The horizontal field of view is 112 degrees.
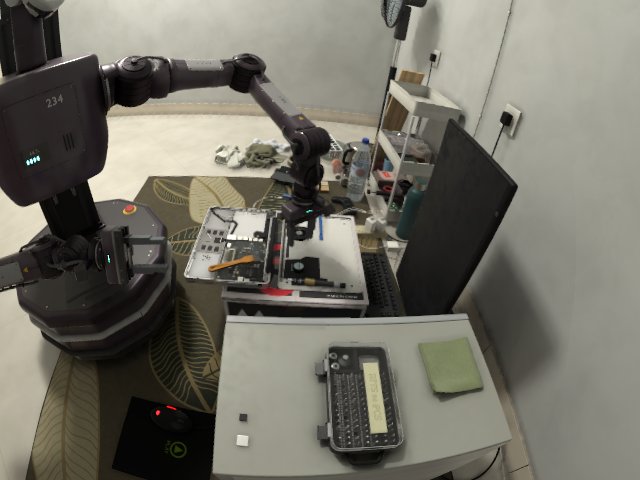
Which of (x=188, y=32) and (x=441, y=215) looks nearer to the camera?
(x=441, y=215)

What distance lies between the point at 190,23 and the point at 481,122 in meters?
2.06

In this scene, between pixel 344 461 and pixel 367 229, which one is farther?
pixel 367 229

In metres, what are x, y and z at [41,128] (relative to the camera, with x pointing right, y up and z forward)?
(-0.540, 0.216, 0.444)

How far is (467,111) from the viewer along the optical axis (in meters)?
1.12

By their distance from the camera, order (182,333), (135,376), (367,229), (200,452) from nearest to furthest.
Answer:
(200,452), (135,376), (182,333), (367,229)

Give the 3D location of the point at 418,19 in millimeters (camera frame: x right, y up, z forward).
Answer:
(585, 1310, 1573)

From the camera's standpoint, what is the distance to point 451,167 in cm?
78.8

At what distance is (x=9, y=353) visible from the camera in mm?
694

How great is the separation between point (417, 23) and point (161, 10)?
1773mm

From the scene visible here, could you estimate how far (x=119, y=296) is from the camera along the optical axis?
0.68 m

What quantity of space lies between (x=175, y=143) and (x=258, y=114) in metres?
0.74

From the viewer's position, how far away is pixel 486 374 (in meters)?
0.48

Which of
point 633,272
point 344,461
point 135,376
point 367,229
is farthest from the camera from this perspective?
point 367,229

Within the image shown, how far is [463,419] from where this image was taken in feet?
1.37

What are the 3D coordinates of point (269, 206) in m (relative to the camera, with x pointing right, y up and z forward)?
(-0.229, 0.152, 1.465)

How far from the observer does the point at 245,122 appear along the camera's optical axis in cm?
224.7

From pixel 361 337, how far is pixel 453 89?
1.18 m

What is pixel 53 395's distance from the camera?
652 mm

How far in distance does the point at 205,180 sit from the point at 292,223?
0.96 meters

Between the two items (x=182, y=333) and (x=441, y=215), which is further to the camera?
(x=182, y=333)

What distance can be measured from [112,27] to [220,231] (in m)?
2.20

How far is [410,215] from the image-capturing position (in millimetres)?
1309
